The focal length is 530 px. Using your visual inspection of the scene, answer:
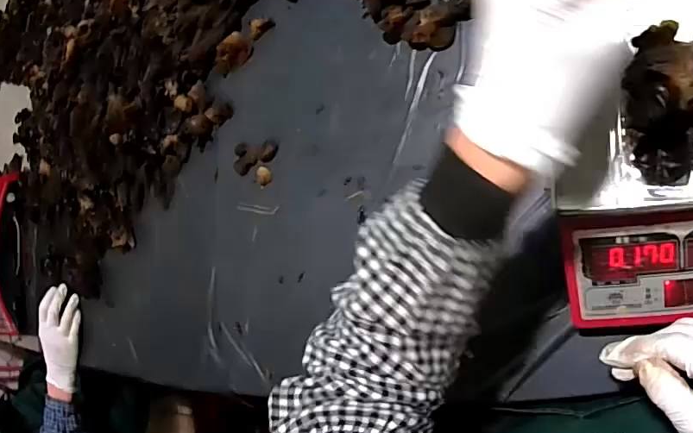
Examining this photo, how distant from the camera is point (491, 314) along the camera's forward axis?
451mm

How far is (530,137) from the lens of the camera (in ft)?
0.77

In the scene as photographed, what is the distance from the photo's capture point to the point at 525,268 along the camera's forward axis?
0.44m

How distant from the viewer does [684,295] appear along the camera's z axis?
332 millimetres

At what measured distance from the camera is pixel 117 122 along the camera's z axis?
2.292 feet

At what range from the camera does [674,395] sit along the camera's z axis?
25.9 cm

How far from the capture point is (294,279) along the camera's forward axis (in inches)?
22.29

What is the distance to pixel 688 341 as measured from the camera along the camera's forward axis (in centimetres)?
26.5

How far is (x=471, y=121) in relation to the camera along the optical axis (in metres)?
0.26

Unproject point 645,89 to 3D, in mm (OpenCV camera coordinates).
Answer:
(169, -70, 261)
